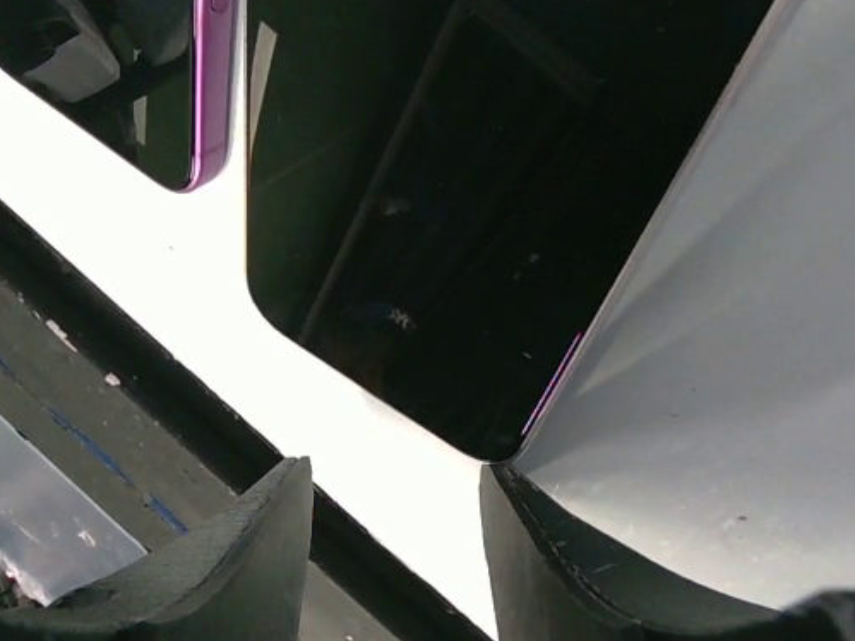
**Side offset from my fingertips to the purple-edged phone at pixel [129, 52]?**
5.0 cm to the left

**How far away does the purple-edged phone at pixel [129, 52] sit from the point where this was shot?**
12.5 cm

